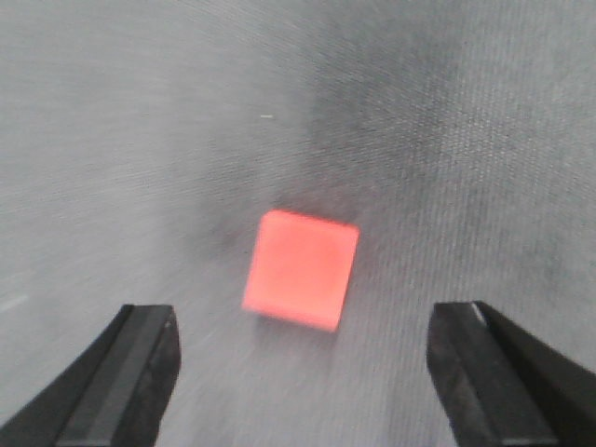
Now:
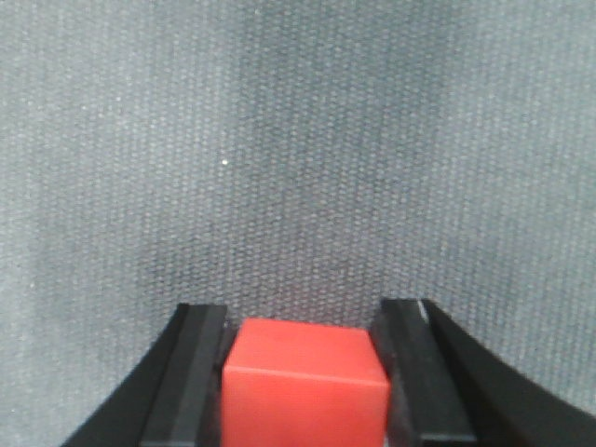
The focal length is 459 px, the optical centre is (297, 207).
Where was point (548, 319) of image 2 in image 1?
[460, 222]
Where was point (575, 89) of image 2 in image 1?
[475, 73]
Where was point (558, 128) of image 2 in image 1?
[464, 97]
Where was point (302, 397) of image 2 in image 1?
[294, 241]
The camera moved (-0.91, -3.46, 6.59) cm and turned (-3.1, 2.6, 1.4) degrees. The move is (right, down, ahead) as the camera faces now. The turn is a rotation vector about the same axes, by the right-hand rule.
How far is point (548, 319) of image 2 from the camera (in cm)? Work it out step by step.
Match in image 1: (460, 222)
Lens distortion: small
Without the rotation = (460, 222) rotated by (3.1, -2.6, -1.4) degrees = (437, 193)
Shift in y = 193 − 319 = -126 px
Pixels from centre = 193 − 207 = -14 px
Depth = (focal length × move down − pixels from centre × move ahead) ÷ shift = (459 × (-3.46) − (-14) × 6.59) ÷ (-126) = (-1588.14 − (-92.26)) ÷ (-126) = -1495.88 ÷ (-126) = 11.9 cm
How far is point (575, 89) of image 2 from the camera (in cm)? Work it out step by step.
Match in image 1: (475, 73)
Lens distortion: small
Without the rotation = (475, 73) rotated by (3.1, -2.6, -1.4) degrees = (451, 44)
Shift in x = 451 − 575 = -124 px
Pixels from centre = 451 − 297 = 154 px
Depth = (focal length × move right − pixels from centre × move ahead) ÷ shift = (459 × (-0.91) − 154 × 6.59) ÷ (-124) = (-417.69 − 1014.86) ÷ (-124) = -1432.55 ÷ (-124) = 11.6 cm
